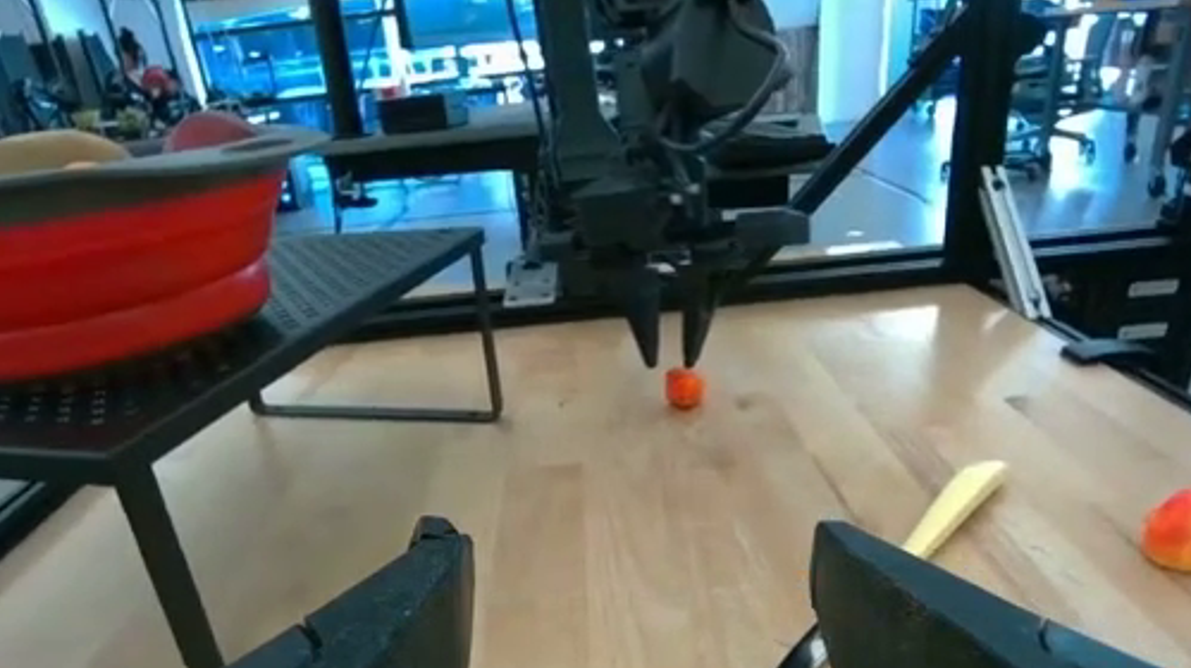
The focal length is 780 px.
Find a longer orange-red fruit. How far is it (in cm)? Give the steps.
Pixel: (1180, 537)
Edge pixels: (1180, 492), (1180, 571)
Apparent size = 571 - 492 = 79 px
Physical size ≈ 3.5 cm
Distance from the camera = focal length * physical size / apparent size = 780 * 3.5 / 79 = 34.6 cm
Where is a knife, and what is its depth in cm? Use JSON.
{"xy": [974, 483], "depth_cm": 40.0}
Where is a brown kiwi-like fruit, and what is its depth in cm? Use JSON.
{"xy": [51, 149], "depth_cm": 29.2}
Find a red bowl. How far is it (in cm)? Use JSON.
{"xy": [41, 273], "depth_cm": 25.8}
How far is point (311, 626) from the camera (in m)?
0.074
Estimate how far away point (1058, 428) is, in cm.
46.7
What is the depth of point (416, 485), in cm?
48.9
